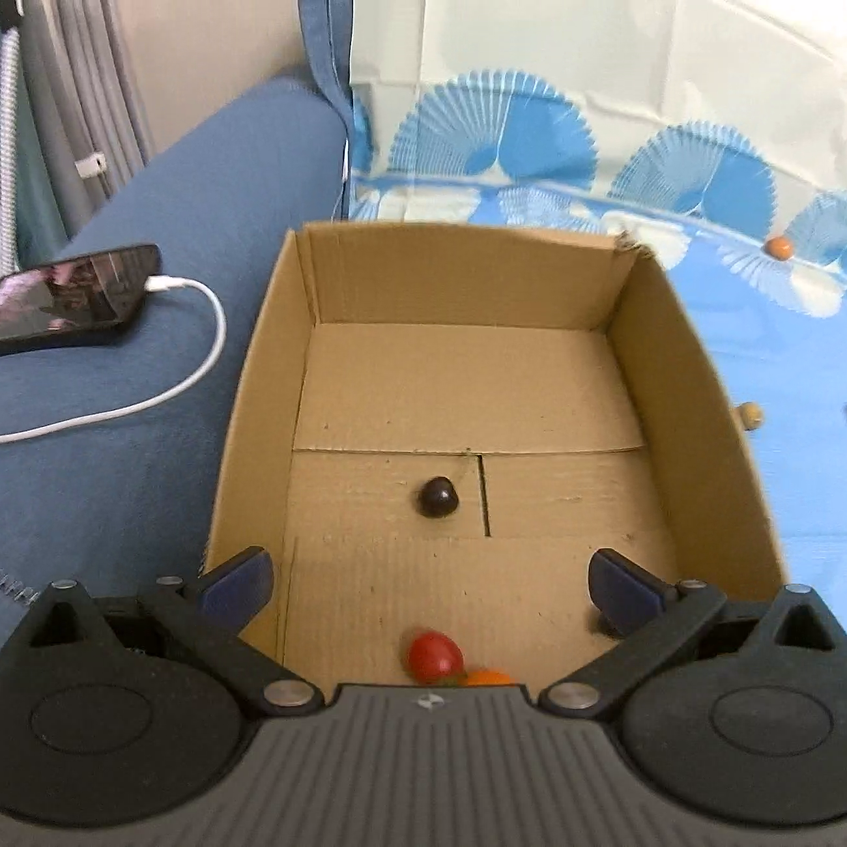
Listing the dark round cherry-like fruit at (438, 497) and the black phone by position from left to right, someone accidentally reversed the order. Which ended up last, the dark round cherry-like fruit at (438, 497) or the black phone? The black phone
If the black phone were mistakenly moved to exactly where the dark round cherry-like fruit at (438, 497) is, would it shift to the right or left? Right
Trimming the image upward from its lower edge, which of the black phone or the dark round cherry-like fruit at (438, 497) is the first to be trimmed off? The dark round cherry-like fruit
